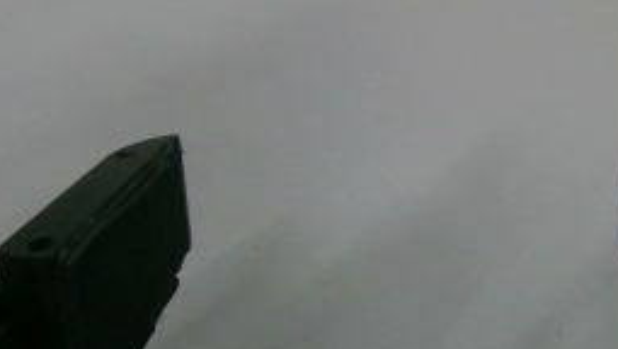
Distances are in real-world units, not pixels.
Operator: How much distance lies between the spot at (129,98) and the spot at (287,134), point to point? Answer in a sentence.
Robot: The real-world distance between the spot at (129,98) and the spot at (287,134) is approximately 4.6cm.
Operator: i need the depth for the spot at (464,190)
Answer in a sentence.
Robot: The z-distance from the camera to the spot at (464,190) is 13.6cm.
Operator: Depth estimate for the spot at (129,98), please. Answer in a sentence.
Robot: Measured from the camera, the spot at (129,98) is 15.2cm away.
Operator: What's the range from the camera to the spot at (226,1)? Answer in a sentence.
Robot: In this image, the depth of the spot at (226,1) is roughly 17.0cm.
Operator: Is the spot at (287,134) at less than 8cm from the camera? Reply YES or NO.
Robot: NO
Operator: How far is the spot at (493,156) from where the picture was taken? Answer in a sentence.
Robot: The camera sees the spot at (493,156) at a depth of 14.1cm.
